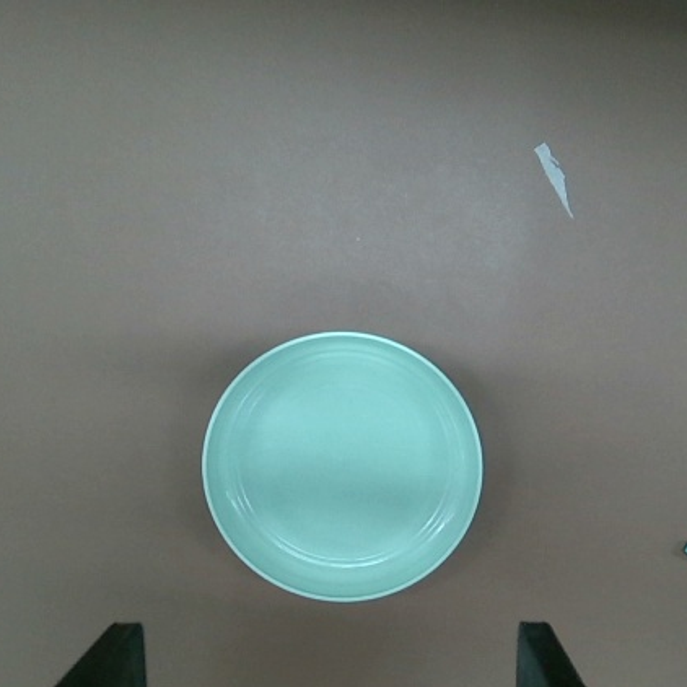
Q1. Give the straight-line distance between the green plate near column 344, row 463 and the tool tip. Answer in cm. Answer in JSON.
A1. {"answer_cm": 30.4}

